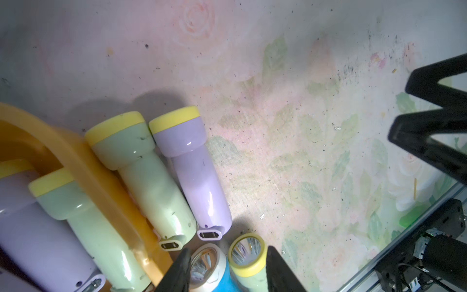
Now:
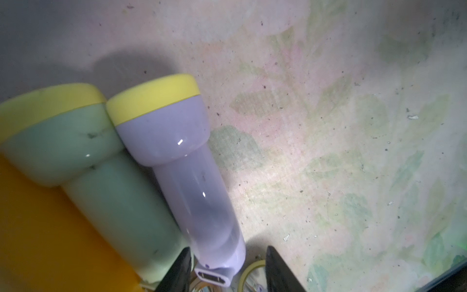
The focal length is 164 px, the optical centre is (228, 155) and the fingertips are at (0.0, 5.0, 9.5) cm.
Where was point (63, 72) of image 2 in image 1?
[115, 104]
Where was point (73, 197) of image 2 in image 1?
[125, 176]
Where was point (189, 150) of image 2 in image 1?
[193, 147]
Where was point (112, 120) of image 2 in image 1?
[151, 131]
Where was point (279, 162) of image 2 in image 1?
[252, 159]
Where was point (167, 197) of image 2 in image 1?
[180, 178]
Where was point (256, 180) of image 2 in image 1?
[237, 172]
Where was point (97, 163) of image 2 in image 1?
[143, 155]
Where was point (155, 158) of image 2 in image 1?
[174, 152]
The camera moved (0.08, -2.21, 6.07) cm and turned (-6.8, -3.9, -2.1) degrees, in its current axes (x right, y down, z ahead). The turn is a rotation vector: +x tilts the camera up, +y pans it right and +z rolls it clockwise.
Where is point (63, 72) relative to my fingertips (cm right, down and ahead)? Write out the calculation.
In image 1: (115, 104)
Lens distortion: small
With the camera's turn undone = (115, 104) rotated by (6.8, 3.9, 2.1) degrees = (128, 81)
Disparity in x = 128 − 63 = 65 px
Pixels from centre = 128 − 228 = -100 px
Depth = (focal length × move right − pixels from centre × move ahead) ÷ disparity = (164 × 0.08 − (-100) × 6.07) ÷ 65 = (13.12 − (-607)) ÷ 65 = 620.12 ÷ 65 = 9.5 cm
Right of the camera ≈ -9.6 cm
Down from the camera ≈ -4.6 cm
Offset = (right, down, depth) − fingertips = (-9.6, -4.6, 9.5) − (0.0, 5.0, 9.5) = (-9.6, -9.6, 0.0) cm
Between the fingers? no
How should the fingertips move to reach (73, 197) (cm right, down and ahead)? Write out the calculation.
In image 1: (125, 176)
Lens distortion: small
With the camera's turn undone = (125, 176) rotated by (6.8, 3.9, 2.1) degrees = (140, 153)
Disparity in x = 140 − 73 = 67 px
Pixels from centre = 140 − 228 = -88 px
Depth = (focal length × move right − pixels from centre × move ahead) ÷ disparity = (164 × 0.08 − (-88) × 6.07) ÷ 67 = (13.12 − (-534.16)) ÷ 67 = 547.28 ÷ 67 = 8.2 cm
Right of the camera ≈ -7.8 cm
Down from the camera ≈ 1.9 cm
Offset = (right, down, depth) − fingertips = (-7.8, 1.9, 8.2) − (0.0, 5.0, 9.5) = (-7.8, -3.1, -1.3) cm
Between the fingers? no
